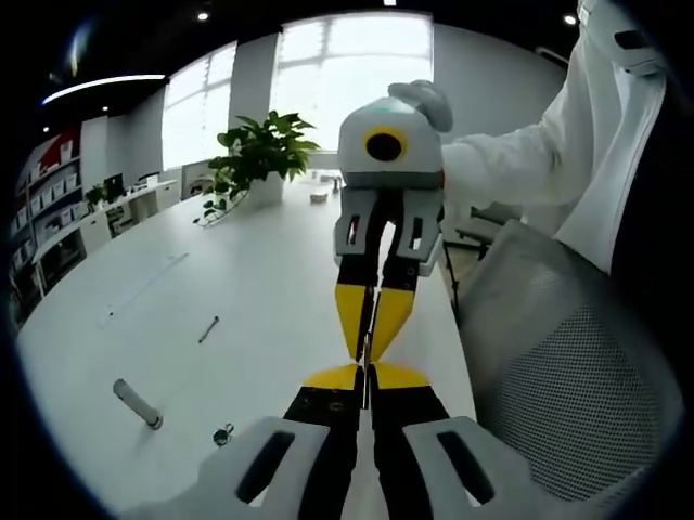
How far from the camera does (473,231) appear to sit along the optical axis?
1.492 meters

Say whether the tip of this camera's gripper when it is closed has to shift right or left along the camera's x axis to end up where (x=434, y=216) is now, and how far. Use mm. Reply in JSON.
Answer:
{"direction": "right", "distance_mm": 48}

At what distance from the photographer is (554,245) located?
0.667ft

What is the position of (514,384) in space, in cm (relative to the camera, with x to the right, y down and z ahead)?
(17.1, 13.4, 19.0)

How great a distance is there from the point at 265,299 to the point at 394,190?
0.258m

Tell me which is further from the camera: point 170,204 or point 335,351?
point 170,204

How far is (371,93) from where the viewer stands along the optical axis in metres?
1.902

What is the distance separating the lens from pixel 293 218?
2.182ft

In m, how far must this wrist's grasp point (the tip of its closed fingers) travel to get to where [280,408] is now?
0.132

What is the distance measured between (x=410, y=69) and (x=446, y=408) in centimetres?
267.9

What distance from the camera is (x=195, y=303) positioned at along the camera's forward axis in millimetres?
294

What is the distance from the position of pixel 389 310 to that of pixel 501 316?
0.205 metres

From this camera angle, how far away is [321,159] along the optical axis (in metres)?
2.327

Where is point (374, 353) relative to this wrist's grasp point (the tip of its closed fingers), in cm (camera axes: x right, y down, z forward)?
(0.4, -0.6, 1.3)

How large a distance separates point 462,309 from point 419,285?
0.089m

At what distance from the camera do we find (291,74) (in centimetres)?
185.1

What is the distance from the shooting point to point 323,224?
0.617 meters

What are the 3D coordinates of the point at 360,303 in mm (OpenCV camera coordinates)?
(-1, 24, 140)

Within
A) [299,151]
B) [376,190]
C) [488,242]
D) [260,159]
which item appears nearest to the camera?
[376,190]

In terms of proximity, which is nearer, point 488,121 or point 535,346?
point 535,346

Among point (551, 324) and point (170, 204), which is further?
point (170, 204)

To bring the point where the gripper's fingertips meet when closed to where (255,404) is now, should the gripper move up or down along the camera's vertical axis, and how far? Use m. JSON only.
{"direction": "down", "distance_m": 0.080}

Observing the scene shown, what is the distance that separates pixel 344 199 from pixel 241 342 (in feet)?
0.701

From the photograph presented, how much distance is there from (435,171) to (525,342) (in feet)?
0.707

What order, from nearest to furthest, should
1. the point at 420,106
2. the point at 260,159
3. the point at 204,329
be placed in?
the point at 420,106 → the point at 204,329 → the point at 260,159

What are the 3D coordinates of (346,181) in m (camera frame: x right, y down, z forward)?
(-0.012, -0.065, 0.171)

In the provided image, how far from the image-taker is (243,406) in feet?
0.568
